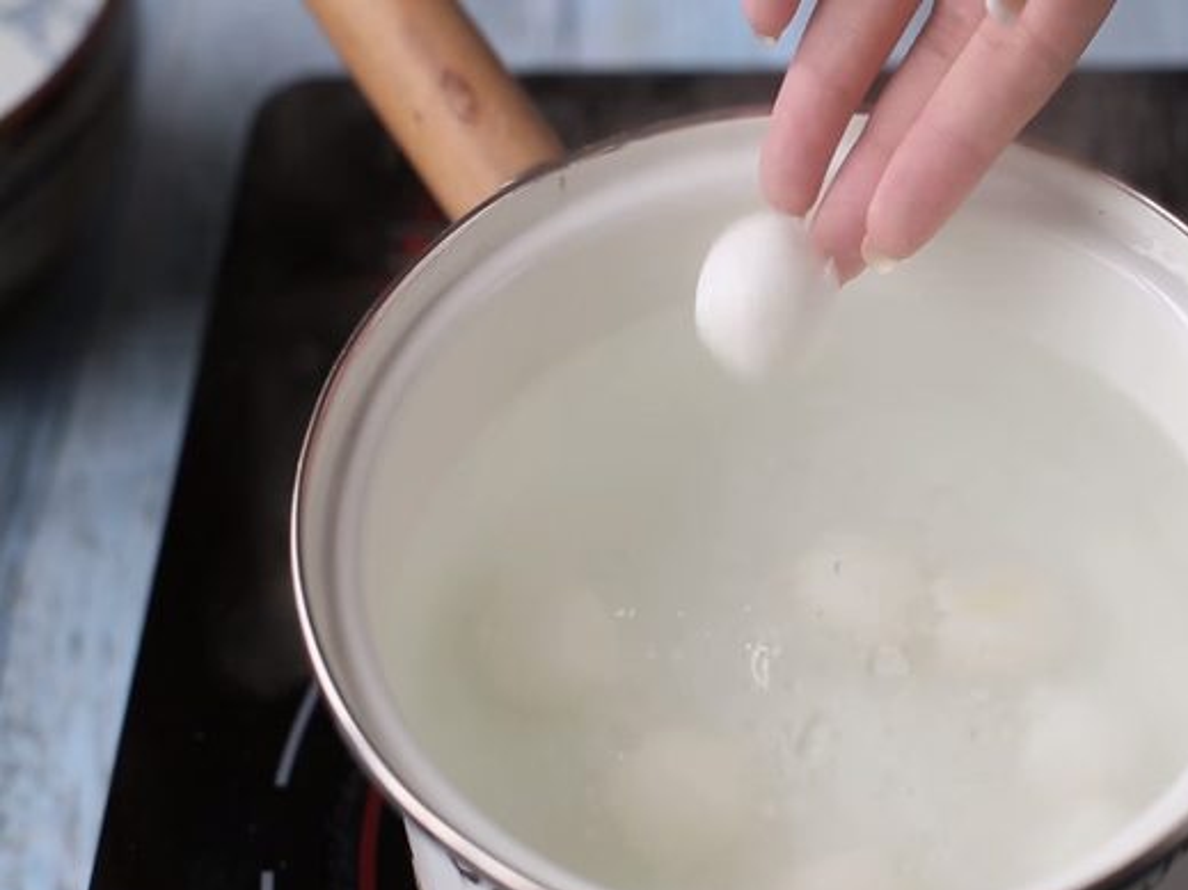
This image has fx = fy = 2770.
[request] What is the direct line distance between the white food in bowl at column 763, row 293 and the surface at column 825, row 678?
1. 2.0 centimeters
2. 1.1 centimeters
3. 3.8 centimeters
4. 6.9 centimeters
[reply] 4
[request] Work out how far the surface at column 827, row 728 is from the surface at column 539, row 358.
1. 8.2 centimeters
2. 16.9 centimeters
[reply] 1
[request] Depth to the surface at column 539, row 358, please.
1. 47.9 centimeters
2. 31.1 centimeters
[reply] 1
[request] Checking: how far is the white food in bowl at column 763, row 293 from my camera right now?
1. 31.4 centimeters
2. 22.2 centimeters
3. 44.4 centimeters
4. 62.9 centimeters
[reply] 3
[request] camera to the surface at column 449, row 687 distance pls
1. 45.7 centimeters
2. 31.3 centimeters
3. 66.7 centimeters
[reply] 1
